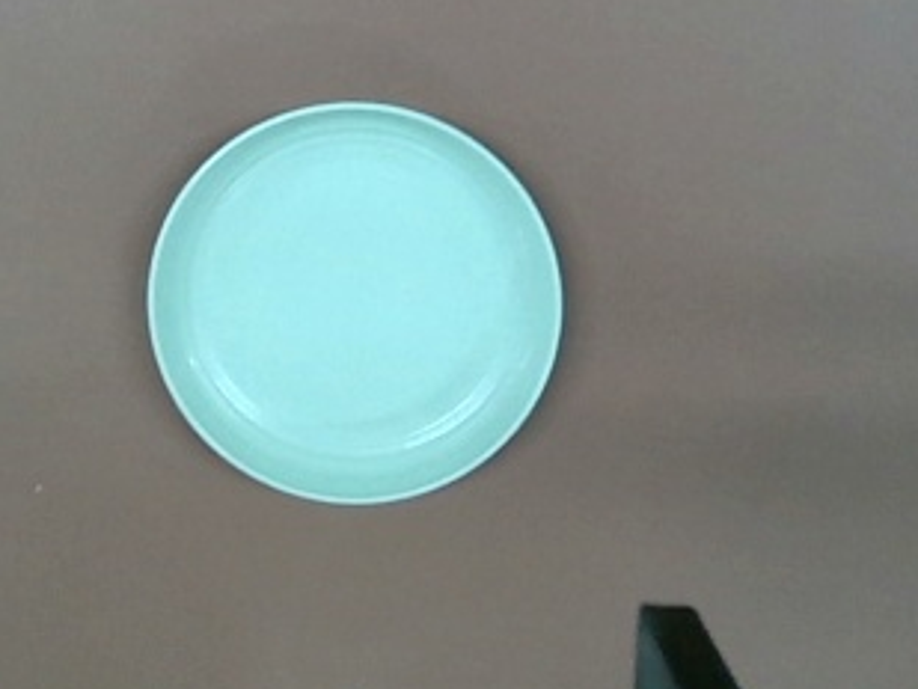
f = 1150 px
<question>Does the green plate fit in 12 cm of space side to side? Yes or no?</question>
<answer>No</answer>
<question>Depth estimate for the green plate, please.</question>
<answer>56.9 cm</answer>
